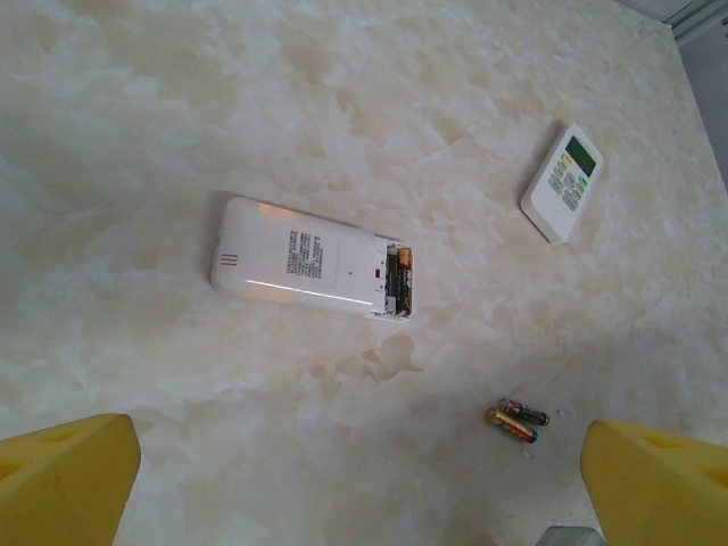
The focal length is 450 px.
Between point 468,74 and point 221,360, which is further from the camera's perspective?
point 468,74

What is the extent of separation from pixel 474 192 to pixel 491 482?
0.710ft

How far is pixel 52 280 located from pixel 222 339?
0.084 meters

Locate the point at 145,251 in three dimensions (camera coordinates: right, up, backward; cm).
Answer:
(-11.0, 1.3, -23.2)

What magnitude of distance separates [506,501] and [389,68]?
0.329m

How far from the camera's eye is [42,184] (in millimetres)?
217

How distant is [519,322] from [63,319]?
0.985 feet

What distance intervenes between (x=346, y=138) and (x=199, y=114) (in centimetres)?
9.9

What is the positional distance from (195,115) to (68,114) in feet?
0.212

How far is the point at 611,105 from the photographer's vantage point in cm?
51.5

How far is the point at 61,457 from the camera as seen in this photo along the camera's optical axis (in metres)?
0.072

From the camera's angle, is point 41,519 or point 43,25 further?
point 43,25

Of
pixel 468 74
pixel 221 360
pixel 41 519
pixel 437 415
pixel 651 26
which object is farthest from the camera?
pixel 651 26

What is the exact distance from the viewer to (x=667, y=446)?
7.7cm

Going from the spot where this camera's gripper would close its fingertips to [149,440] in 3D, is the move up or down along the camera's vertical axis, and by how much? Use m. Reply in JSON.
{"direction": "down", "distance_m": 0.044}

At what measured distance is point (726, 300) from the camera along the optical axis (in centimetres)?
52.5

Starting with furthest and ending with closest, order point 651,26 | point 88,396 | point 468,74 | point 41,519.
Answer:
point 651,26, point 468,74, point 88,396, point 41,519

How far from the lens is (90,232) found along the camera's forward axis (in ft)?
0.727

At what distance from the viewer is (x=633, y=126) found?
526 millimetres

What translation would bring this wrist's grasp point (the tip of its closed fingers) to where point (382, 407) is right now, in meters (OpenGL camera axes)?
(0.015, -0.046, -0.180)

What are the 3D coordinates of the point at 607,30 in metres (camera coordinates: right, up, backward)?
(0.319, 0.313, -0.562)

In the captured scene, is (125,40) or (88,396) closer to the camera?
(88,396)

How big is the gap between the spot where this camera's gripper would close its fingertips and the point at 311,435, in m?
0.166

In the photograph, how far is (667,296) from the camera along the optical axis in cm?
46.4

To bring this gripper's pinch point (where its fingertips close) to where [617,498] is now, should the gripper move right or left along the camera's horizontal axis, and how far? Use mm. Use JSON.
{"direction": "right", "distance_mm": 48}

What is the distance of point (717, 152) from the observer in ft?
2.203

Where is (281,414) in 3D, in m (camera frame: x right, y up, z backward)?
(-0.041, -0.075, -0.244)
